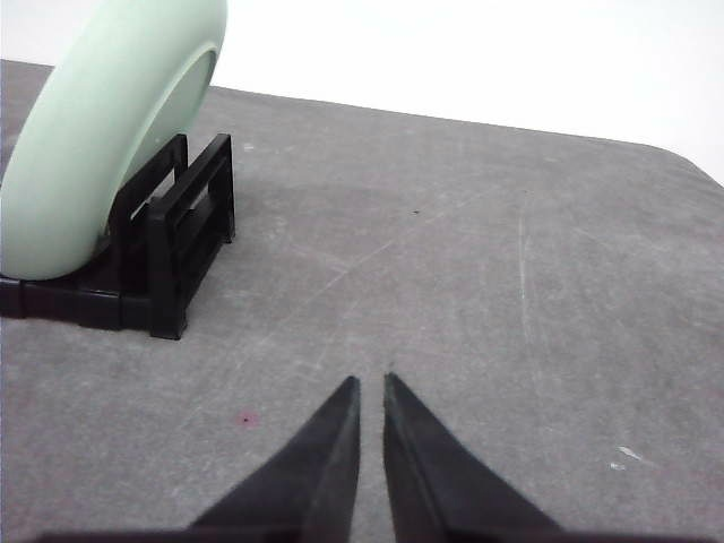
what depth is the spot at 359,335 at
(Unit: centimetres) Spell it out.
thirty-one centimetres
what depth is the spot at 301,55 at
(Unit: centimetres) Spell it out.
sixty-six centimetres
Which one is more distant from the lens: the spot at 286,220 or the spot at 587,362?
the spot at 286,220
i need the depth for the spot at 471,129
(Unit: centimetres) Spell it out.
sixty-eight centimetres
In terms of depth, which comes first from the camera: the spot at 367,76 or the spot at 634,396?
the spot at 634,396
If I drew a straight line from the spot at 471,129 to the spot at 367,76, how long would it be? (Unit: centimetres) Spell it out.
fifteen centimetres
